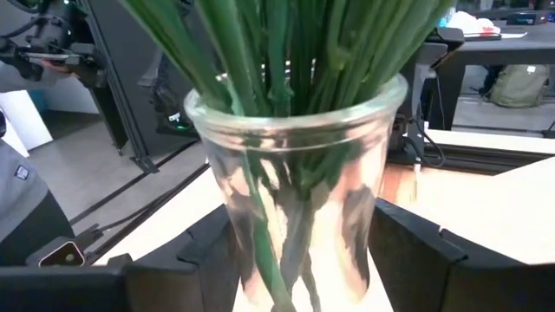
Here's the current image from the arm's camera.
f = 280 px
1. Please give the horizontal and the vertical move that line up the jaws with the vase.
7 millimetres left and 31 millimetres up to line up with the vase.
